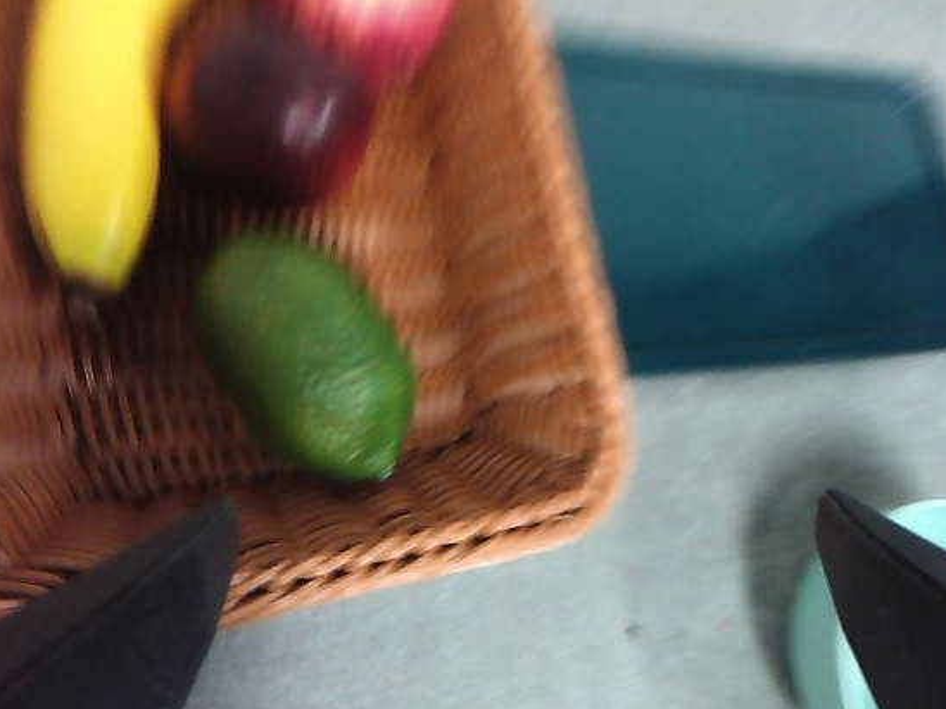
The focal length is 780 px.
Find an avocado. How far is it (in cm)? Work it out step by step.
Pixel: (306, 356)
Endpoints: (237, 236), (380, 480)
Apparent size = √((380 − 237)² + (480 − 236)²) = 283 px
Actual size ≈ 8.7 cm
Distance = focal length × actual size / apparent size = 780 × 8.7 / 283 = 24.0 cm
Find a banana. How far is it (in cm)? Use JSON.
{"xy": [95, 87], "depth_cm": 23.5}
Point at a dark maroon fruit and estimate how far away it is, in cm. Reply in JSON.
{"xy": [268, 106], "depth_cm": 23.7}
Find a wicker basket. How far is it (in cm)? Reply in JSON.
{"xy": [561, 283], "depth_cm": 26.7}
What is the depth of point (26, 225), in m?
0.237
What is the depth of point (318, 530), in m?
0.228
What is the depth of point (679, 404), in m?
0.349
